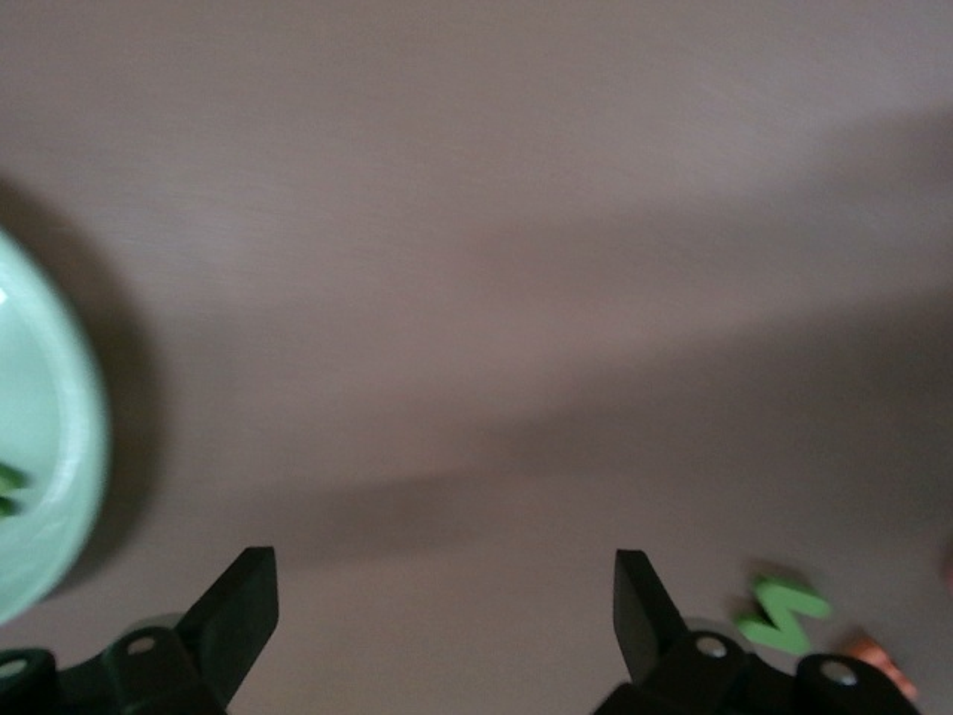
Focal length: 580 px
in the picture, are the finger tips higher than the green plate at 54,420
no
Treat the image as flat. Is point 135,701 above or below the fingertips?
below
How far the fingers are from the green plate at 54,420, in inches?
7.2 inches
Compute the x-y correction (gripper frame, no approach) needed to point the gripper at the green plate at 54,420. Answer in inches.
left: 6.5 inches, then up: 1.3 inches
